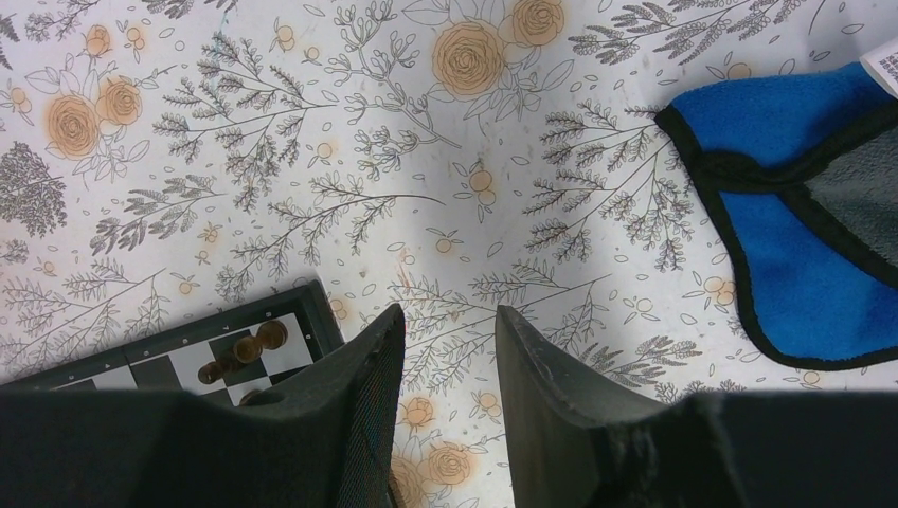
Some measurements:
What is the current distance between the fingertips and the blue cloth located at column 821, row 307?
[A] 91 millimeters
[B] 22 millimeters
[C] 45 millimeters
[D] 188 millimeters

D

